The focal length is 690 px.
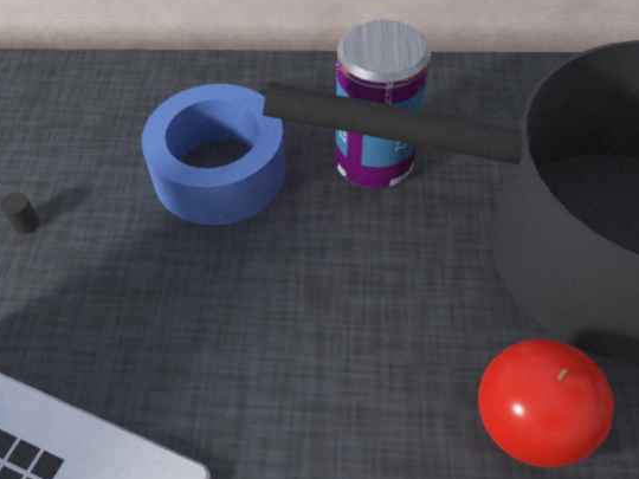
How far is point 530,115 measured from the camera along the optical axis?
496 millimetres

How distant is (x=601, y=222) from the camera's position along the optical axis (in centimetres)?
55.1

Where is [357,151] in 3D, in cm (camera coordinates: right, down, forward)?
(3.0, -6.8, 54.4)

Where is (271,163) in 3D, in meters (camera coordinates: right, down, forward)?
(-0.038, -0.059, 0.541)

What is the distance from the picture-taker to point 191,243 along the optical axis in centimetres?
54.9

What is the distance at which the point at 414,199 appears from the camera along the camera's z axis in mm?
572

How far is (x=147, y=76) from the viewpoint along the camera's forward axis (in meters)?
0.665

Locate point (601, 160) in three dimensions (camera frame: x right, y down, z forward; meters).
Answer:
(0.232, -0.065, 0.589)

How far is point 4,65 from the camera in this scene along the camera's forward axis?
0.678 meters

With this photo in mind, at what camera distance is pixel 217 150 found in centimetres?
60.7

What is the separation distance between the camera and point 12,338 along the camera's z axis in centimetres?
49.9

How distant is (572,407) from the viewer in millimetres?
396
